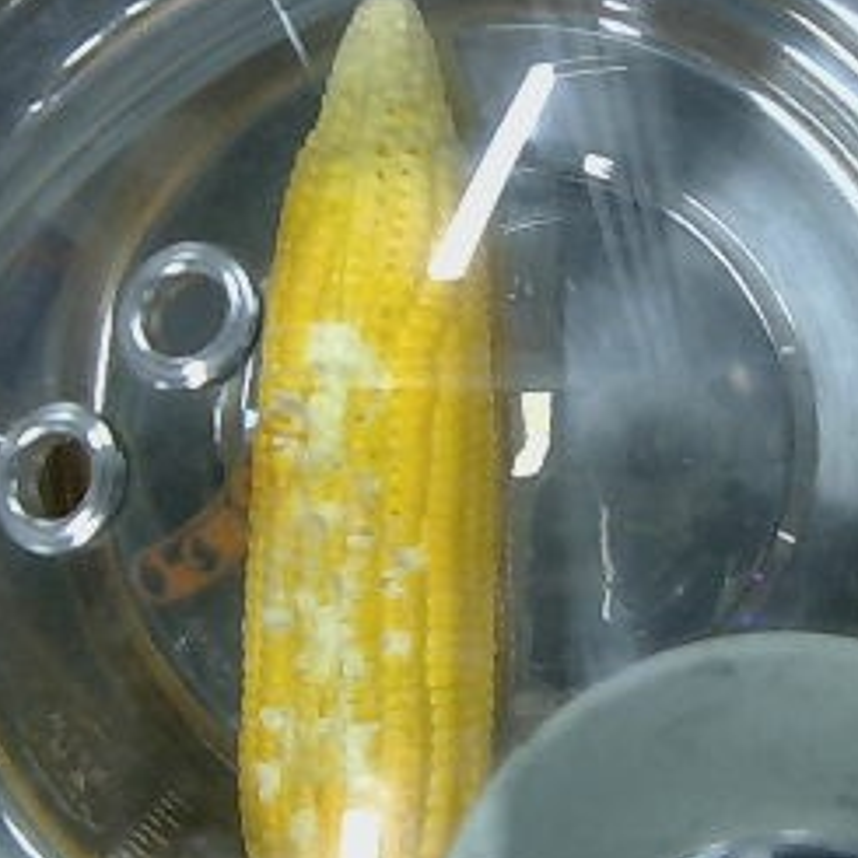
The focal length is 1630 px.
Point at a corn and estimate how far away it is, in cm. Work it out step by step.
Pixel: (369, 586)
Edge pixels: (254, 446), (496, 455)
Span in pixels = √((496 - 254)² + (455 - 446)²) = 242 px
Physical span ≈ 4.1 cm
Distance = focal length × physical span / span in pixels = 1630 × 4.1 / 242 = 27.6 cm
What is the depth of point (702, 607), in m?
0.304
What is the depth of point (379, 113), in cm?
25.2
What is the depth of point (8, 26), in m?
0.276
